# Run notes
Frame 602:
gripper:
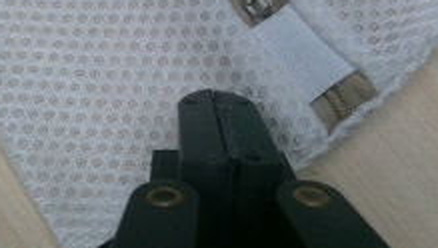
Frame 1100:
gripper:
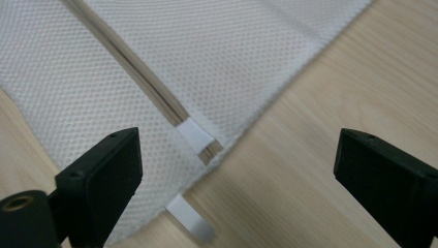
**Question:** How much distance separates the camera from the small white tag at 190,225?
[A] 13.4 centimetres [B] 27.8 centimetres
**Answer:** A

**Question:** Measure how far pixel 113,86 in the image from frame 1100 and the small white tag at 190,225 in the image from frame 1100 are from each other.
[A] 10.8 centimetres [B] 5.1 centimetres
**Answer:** A

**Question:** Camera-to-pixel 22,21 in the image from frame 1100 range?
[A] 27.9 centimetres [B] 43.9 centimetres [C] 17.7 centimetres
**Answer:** C

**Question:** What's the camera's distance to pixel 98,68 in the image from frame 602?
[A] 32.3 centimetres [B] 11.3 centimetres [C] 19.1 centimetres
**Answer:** B

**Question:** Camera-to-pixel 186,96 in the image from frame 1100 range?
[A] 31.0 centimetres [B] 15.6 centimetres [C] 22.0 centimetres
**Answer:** B

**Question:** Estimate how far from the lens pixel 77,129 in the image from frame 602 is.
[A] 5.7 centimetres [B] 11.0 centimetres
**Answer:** B

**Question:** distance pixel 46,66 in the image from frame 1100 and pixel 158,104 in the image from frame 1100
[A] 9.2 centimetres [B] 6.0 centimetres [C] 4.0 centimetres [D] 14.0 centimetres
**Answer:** A

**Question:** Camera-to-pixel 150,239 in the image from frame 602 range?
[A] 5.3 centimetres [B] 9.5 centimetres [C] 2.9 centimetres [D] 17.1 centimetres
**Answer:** A

